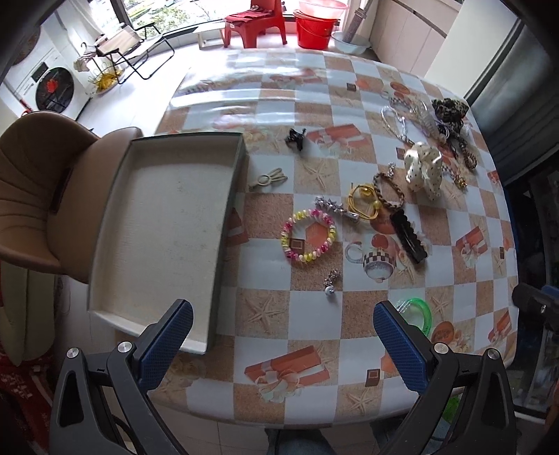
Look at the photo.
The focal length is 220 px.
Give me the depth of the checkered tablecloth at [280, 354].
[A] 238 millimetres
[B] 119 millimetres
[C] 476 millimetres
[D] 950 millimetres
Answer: [A]
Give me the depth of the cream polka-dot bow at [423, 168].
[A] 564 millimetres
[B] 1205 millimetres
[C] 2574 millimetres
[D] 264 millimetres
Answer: [D]
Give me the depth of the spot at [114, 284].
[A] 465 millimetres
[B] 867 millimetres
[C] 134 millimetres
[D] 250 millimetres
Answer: [D]
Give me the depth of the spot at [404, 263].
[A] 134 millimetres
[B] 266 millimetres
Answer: [B]
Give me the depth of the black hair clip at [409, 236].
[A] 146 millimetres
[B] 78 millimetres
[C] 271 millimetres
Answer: [C]
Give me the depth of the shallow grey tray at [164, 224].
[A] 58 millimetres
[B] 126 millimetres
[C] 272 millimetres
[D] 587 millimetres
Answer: [C]
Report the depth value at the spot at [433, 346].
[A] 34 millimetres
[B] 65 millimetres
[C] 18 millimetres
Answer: [B]
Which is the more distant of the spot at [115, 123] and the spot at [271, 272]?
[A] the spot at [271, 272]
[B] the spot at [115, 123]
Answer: [B]
